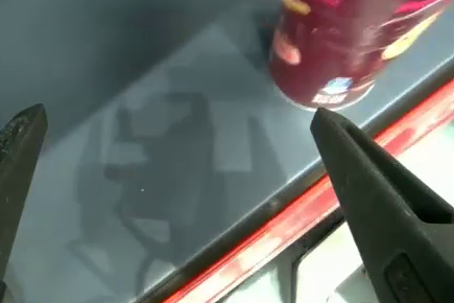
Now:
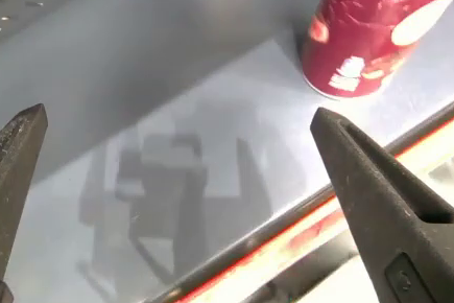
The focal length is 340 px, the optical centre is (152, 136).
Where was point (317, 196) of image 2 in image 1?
hidden
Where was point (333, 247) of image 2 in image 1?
hidden
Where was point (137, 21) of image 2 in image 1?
out of view
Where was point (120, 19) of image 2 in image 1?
out of view
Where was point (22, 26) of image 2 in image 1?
out of view
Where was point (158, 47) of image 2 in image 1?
out of view
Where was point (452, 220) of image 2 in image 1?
on the gripper
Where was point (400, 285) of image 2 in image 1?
on the gripper
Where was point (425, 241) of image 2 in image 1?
on the gripper
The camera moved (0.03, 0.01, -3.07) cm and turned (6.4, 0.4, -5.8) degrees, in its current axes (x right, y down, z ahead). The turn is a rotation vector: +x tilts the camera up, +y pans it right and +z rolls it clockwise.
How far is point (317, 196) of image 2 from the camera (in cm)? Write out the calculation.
Same point in image 1: hidden, so can't triangulate
Depth: about 23.2 cm
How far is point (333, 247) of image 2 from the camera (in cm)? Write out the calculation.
Same point in image 1: hidden, so can't triangulate
Depth: about 20.5 cm
